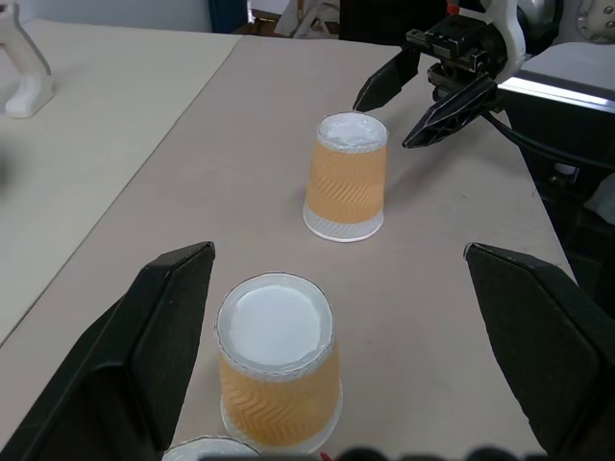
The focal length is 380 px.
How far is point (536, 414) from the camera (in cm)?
7.3
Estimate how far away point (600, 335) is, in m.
0.06
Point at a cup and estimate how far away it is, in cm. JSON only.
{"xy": [344, 199], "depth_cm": 29.2}
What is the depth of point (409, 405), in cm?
21.7
